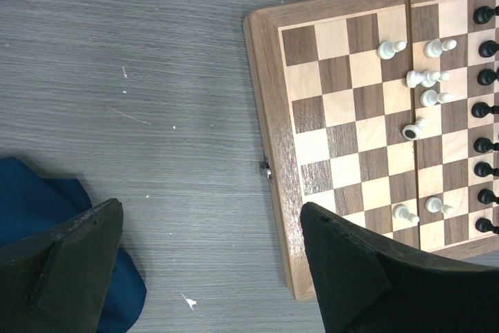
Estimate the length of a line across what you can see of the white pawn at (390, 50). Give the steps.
True size ≈ 2.1 cm
Opposite edges: (377, 50), (402, 50)
Apparent size = 402 - 377 = 25 px
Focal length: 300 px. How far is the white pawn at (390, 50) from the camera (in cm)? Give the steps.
Depth = focal length × true size / apparent size = 300 × 2.1 / 25 = 25.2 cm
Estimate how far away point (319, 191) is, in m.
0.29
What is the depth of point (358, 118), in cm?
28.4
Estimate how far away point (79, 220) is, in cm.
10.9
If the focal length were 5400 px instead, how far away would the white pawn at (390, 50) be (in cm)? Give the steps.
Depth = focal length × true size / apparent size = 5400 × 2.1 / 25 = 453.6 cm
